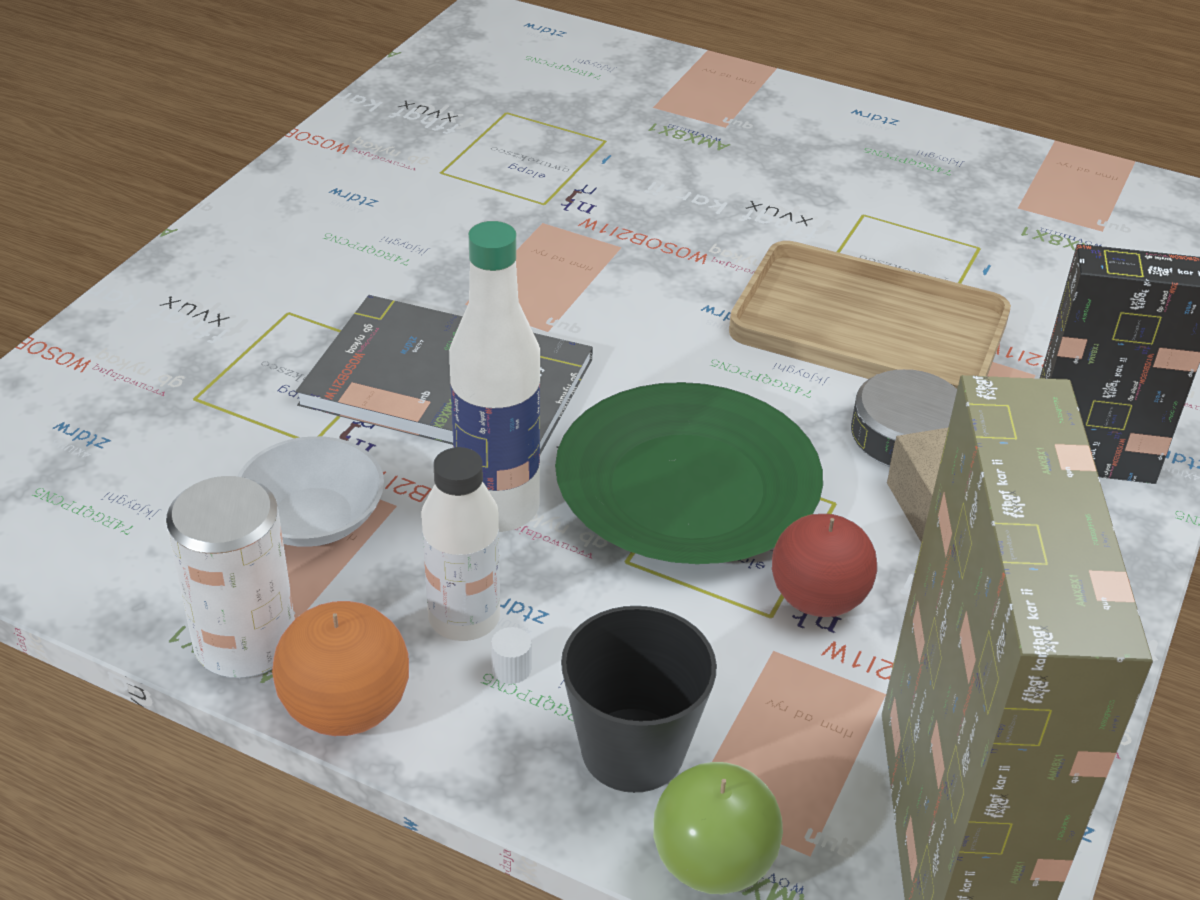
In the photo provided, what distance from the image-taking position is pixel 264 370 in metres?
1.242

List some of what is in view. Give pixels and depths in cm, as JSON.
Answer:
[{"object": "box", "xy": [1010, 652], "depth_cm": 69.6}, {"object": "cap", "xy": [511, 655], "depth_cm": 99.9}]

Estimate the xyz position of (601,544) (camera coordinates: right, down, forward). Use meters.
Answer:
(0.001, 0.066, 1.111)

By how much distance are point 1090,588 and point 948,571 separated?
0.125 metres

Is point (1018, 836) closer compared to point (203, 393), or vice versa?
point (1018, 836)

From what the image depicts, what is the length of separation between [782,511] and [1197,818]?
3.224ft

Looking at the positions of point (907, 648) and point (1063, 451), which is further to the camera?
point (907, 648)

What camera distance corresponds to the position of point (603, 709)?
990 millimetres

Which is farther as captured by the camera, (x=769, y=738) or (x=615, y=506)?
(x=615, y=506)

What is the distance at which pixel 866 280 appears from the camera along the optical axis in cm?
135.0

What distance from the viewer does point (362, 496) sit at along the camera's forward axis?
1124 millimetres

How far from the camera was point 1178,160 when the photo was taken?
2.915m

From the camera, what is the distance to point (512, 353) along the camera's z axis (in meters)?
1.021

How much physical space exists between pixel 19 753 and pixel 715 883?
123.6 centimetres

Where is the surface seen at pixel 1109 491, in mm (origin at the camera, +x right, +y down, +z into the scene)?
(375, 31, 1167)

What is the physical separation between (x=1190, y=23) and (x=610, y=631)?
2.849m

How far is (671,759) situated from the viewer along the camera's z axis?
0.936 m

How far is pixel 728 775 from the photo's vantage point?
2.909 feet
